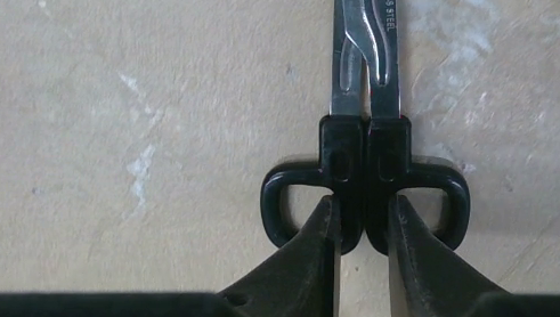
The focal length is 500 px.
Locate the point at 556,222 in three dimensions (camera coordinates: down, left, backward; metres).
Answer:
(0.020, -0.084, -0.140)

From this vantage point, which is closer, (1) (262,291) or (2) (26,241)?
(1) (262,291)

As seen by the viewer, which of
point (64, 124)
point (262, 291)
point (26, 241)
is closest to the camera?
point (262, 291)

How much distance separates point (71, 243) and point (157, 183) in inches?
1.64

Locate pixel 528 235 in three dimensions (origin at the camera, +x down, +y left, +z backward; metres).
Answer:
(0.024, -0.077, -0.144)

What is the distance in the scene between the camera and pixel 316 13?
0.128 meters

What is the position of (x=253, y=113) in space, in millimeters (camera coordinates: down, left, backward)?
(-13, 7, -144)

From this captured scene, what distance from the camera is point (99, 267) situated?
18.2cm

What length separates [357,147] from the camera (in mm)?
138

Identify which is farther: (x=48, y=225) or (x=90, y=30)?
(x=48, y=225)

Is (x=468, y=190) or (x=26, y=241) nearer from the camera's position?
(x=468, y=190)

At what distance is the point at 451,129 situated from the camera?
0.439 ft

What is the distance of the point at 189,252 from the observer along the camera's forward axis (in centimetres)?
17.2

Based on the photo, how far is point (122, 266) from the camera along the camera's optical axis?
0.180m

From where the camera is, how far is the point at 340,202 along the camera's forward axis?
14.2cm

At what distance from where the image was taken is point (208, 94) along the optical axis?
14.4 centimetres

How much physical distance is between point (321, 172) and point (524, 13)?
7.0 cm

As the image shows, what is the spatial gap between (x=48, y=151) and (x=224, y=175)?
0.176 feet

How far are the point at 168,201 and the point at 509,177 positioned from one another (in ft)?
0.344

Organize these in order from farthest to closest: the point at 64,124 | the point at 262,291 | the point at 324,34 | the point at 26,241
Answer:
the point at 26,241
the point at 64,124
the point at 324,34
the point at 262,291

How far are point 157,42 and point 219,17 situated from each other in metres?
0.019

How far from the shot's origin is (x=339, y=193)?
14.4 cm

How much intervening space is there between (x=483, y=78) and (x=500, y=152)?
0.023 m
